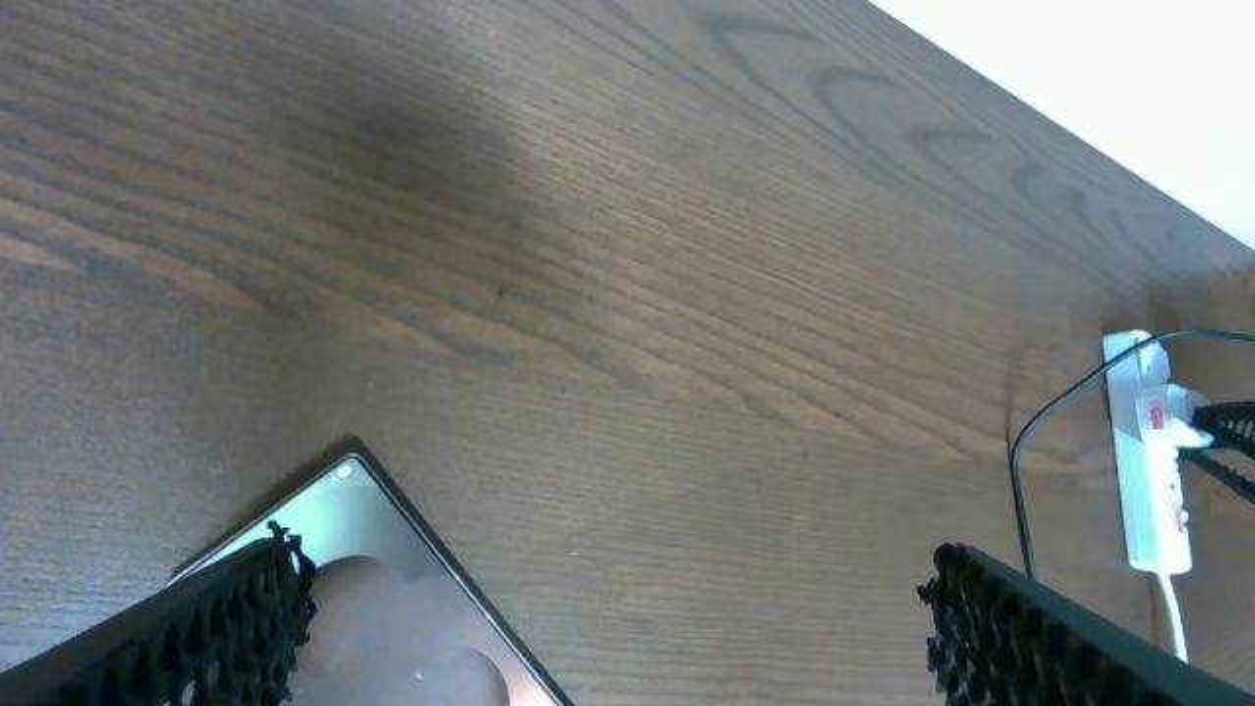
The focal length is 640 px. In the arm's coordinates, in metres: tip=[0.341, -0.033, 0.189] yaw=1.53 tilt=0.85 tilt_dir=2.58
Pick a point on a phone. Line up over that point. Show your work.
Phone: at (416, 644)
Where the gripper would land: (395, 541)
Gap right in the picture: about 0.013 m
Gap up in the picture: about -0.040 m
Picture right, in the arm's axes = (cos(yaw), sin(yaw)) = (cos(1.53), sin(1.53)) = (0.041, 0.999)
Picture up, in the arm's axes = (-sin(yaw), cos(yaw)) = (-0.999, 0.041)
Move = gap right * picture right + gap up * picture up = 0.013 * (0.041, 0.999) + (-0.040) * (-0.999, 0.041) = (0.040, 0.011) m
Goal = tip + move = (0.341, -0.033) + (0.040, 0.011) = (0.381, -0.022) m
Distance to move = sqrt(0.040^2 + 0.011^2) = 0.041 m
Lined up before the move (within 0.02 m)? 0.041 >= 0.02, so no
